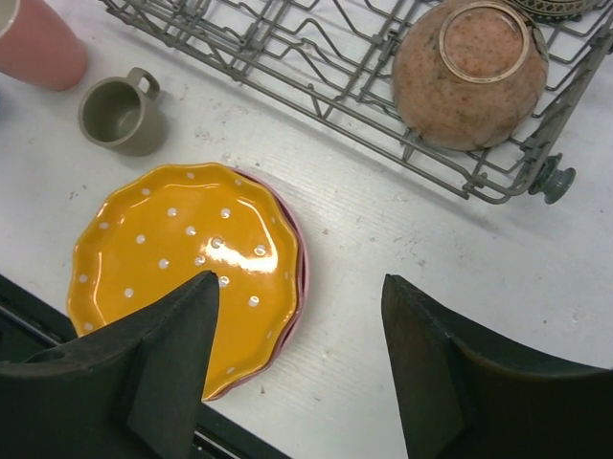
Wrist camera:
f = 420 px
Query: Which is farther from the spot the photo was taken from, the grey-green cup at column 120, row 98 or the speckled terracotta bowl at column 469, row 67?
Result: the grey-green cup
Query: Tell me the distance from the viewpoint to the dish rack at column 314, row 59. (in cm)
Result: Its depth is about 40.9 centimetres.
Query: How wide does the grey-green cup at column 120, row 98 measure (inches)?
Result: That'd be about 2.8 inches.
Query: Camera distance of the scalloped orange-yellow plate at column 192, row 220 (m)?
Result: The camera is 0.360 metres from the scalloped orange-yellow plate at column 192, row 220.
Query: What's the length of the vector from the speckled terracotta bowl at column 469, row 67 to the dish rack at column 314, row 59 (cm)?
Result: approx 15.7 centimetres
